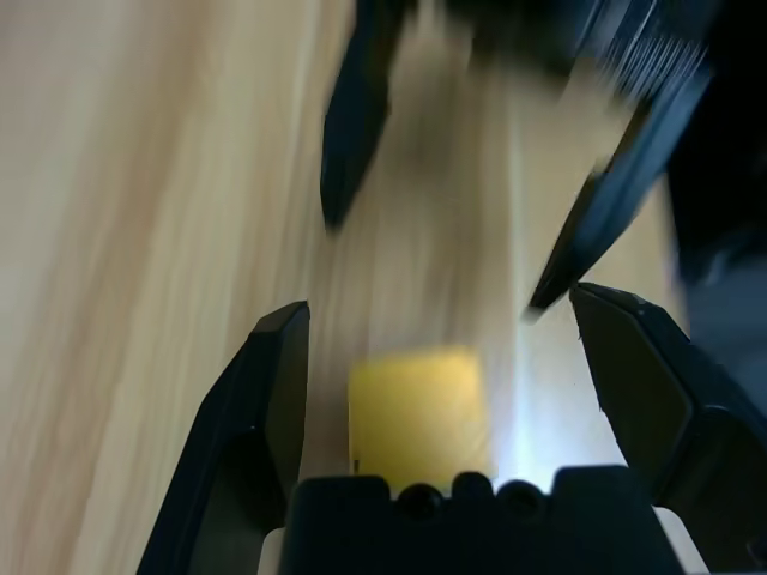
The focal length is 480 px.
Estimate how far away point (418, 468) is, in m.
0.164
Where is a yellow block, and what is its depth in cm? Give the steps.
Pixel: (417, 415)
Opposite edges: (349, 422), (487, 418)
Apparent size = √((487 - 349)² + (422 - 418)²) = 138 px
Physical size ≈ 5.0 cm
Depth = focal length × physical size / apparent size = 480 × 5.0 / 138 = 17.4 cm
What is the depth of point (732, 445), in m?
0.073
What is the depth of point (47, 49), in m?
0.332
